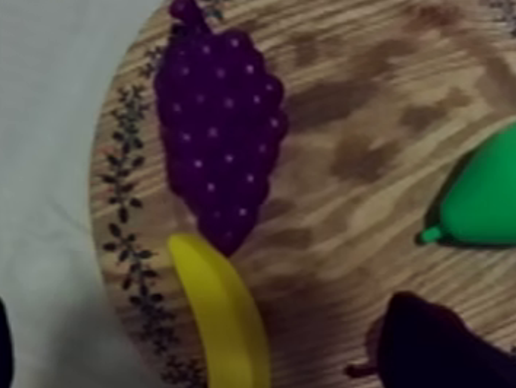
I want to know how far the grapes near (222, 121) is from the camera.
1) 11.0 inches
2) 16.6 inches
1
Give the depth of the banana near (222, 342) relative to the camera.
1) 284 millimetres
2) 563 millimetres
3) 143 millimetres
1
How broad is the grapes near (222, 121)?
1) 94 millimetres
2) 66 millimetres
2
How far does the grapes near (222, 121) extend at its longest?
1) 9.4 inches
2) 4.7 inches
2
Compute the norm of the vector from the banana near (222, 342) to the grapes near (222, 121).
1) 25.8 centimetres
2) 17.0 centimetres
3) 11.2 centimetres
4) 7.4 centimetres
3
